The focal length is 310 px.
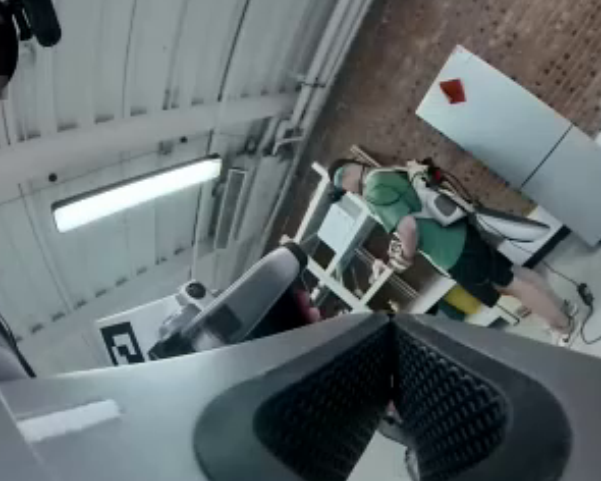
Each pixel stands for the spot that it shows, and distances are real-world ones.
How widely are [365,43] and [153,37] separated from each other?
5.635 feet

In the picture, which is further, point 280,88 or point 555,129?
point 280,88

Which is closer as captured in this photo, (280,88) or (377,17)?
(377,17)

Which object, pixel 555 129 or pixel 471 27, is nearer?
pixel 555 129

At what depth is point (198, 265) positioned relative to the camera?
160.71 inches

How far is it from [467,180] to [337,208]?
114.9 cm

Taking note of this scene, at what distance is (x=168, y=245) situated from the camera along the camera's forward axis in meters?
3.452

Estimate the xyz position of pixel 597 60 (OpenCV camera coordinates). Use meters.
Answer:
(1.991, -1.149, 1.202)

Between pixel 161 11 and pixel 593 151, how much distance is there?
2.664 m

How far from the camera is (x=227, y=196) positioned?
3.171 metres

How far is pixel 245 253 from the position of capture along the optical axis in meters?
4.857

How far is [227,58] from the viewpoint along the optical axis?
2.104 metres

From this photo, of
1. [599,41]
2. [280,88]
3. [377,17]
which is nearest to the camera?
[599,41]

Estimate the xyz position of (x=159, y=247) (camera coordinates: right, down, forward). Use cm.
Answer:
(-148.7, 11.4, 336.5)

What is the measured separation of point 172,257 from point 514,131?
3.633 m

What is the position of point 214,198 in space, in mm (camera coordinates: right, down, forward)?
(-923, -420, 3381)

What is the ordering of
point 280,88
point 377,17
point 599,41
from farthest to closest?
point 280,88
point 377,17
point 599,41

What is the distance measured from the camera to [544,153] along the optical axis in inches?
53.32

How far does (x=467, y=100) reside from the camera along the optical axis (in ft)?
4.937

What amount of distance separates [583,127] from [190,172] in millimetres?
2894

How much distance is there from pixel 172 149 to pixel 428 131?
2139 mm

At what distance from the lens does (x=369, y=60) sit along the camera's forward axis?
235.2cm

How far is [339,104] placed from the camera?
277.3 centimetres
